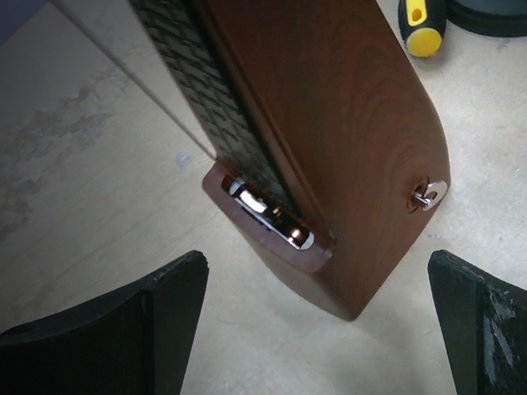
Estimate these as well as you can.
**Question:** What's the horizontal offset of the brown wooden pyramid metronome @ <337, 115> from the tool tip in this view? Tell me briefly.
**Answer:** For the brown wooden pyramid metronome @ <337, 115>: 0.3 inches right.

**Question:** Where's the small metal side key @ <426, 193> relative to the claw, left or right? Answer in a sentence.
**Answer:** The answer is right.

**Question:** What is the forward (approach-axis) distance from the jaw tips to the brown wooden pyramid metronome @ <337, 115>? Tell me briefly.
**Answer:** Around 0.9 inches to go.

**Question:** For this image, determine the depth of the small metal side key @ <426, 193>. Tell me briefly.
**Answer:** About 7.5 inches from the camera.

